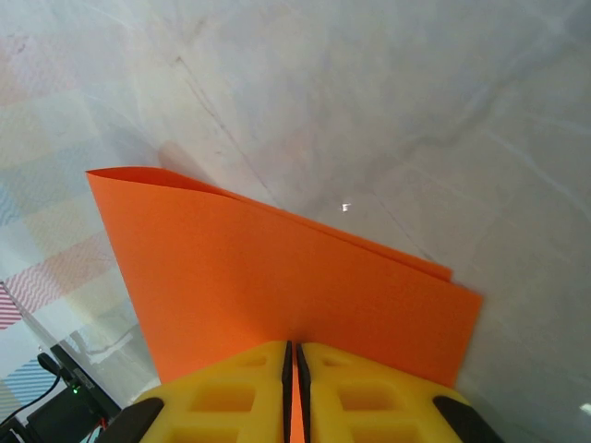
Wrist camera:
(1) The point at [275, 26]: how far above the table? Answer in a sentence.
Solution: The point at [275, 26] is 0.0 cm above the table.
